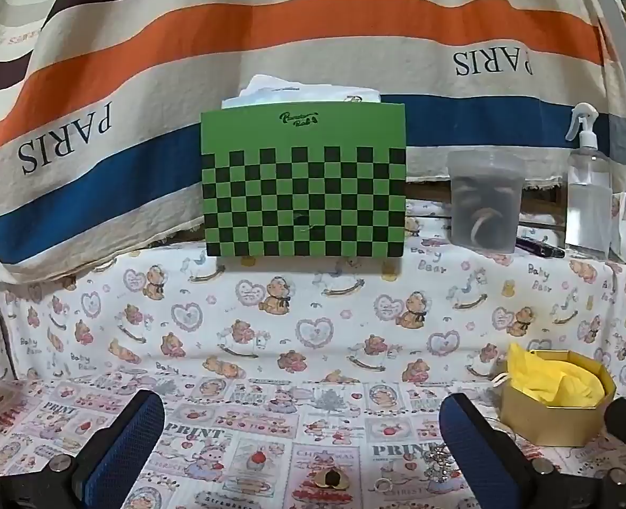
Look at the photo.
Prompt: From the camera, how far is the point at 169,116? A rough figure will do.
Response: about 30 centimetres

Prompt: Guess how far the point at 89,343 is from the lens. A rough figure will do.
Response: about 33 centimetres

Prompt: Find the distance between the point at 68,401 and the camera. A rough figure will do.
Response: about 25 centimetres

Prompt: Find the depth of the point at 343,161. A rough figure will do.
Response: about 26 centimetres

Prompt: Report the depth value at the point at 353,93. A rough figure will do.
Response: about 29 centimetres

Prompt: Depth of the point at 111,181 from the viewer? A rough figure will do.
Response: about 29 centimetres

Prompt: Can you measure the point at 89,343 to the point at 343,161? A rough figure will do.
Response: about 36 centimetres

